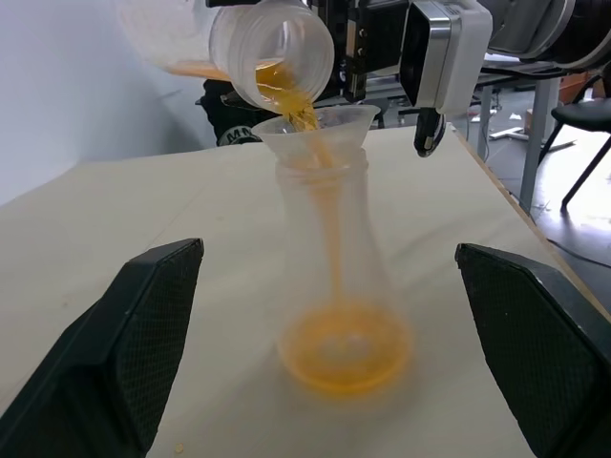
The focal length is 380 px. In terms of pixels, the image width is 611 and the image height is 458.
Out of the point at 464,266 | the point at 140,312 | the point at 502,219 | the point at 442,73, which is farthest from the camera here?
the point at 502,219

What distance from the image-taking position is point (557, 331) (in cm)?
6.4

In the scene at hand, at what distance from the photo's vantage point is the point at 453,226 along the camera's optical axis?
1.156ft

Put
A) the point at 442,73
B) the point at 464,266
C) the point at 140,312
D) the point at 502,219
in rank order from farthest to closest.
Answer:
the point at 502,219 → the point at 442,73 → the point at 464,266 → the point at 140,312

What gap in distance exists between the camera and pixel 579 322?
6.2 centimetres

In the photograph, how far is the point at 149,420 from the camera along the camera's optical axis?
68 mm

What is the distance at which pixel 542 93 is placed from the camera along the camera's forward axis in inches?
38.19

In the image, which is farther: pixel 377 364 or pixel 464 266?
pixel 377 364

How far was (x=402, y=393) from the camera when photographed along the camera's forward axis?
198 mm

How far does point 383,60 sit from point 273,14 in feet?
0.204

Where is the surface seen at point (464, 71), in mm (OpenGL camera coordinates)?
(73, 73, -171)

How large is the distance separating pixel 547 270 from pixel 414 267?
22.7 centimetres

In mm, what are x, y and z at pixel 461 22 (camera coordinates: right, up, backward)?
(64, 85, -152)

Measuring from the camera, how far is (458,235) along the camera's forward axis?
337 mm

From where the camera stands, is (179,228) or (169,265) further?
(179,228)

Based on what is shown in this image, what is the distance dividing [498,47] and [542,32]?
0.027m

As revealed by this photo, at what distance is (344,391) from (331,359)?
0.079 feet

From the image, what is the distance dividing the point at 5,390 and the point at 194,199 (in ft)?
1.031

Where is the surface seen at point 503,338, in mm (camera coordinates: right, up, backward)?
(42, -23, -79)

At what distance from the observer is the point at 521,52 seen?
0.254 meters

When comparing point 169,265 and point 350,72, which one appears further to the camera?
point 350,72

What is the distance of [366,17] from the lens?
16.7 centimetres

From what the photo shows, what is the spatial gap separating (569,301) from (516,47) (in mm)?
250
